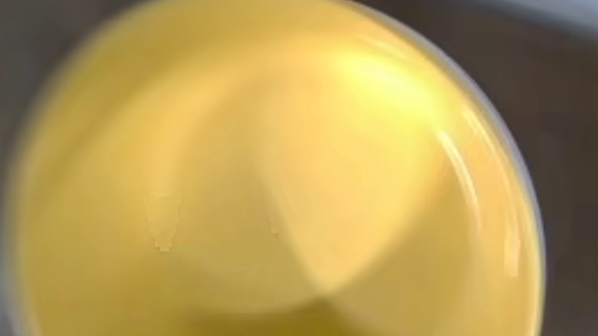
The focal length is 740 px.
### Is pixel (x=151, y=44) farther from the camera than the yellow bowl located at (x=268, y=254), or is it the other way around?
Looks like the yellow bowl located at (x=268, y=254).

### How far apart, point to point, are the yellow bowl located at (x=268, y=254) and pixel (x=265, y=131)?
It's about 33 mm.

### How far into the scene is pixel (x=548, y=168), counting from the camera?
Depth: 200 mm.

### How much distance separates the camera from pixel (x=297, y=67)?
Maybe 190 mm.

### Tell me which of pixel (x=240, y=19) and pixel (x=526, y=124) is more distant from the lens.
Pixel (x=526, y=124), it's more distant.

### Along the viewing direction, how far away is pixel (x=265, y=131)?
It's 197 mm away.

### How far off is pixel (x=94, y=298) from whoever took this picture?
191 mm, roughly.

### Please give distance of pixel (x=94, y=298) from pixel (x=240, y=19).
Approximately 81 mm.

